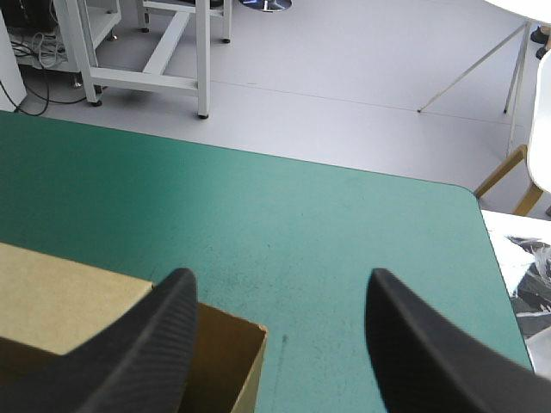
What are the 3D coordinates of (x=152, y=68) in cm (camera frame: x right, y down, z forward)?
(-67.2, -65.1, 235.7)

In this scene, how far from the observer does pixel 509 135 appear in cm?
247.7

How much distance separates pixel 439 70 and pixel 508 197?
1.34 metres

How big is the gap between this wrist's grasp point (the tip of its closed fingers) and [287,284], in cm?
47.8

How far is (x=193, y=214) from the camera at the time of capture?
2.175 ft

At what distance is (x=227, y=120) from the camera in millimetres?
2266

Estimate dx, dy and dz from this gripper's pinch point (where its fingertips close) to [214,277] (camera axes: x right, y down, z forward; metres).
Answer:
(-0.083, 0.093, 0.461)

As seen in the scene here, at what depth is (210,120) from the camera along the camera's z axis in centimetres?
225.2

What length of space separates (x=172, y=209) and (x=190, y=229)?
0.168ft

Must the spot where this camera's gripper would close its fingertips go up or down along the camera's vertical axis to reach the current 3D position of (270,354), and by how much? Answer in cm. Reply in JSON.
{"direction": "down", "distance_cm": 16.9}

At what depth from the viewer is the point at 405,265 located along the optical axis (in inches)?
25.12

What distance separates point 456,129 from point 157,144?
2.14 metres

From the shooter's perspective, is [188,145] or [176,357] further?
[188,145]

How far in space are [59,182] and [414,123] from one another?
217.6cm

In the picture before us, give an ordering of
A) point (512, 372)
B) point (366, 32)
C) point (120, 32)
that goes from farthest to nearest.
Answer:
point (366, 32)
point (120, 32)
point (512, 372)

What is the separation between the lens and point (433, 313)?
9.4 centimetres

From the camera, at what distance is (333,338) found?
0.54m

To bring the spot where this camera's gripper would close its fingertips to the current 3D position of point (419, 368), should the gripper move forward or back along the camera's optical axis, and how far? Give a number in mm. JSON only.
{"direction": "back", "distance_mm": 40}

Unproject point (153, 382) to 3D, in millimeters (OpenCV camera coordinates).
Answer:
(-24, 39, 86)

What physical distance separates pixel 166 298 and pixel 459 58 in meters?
3.56

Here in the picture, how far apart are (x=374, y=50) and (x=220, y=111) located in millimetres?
1451

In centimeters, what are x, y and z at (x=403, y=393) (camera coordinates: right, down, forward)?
(2.8, 4.4, 9.2)

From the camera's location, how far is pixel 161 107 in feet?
7.48

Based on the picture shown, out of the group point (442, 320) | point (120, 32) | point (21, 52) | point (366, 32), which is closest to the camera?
point (442, 320)

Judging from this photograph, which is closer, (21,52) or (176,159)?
(176,159)

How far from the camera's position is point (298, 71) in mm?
2790

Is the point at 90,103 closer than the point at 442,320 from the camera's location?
No
